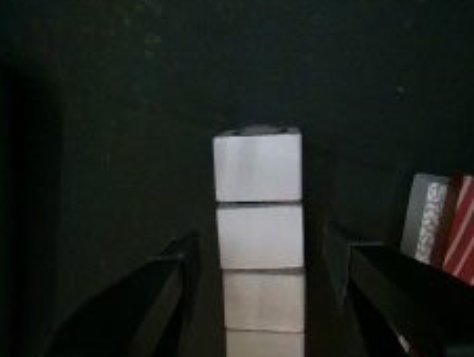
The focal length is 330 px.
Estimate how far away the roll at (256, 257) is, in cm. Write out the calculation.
Physical size: about 3.5 cm
Edge pixels: (219, 258), (303, 256)
Size in pixels = sqrt((303 - 219)^2 + (258 - 256)^2) = 84 px
Depth = focal length * physical size / size in pixels = 330 * 3.5 / 84 = 13.8 cm
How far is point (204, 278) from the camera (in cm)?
18.8
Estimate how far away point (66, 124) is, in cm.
18.6
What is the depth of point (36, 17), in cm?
17.8
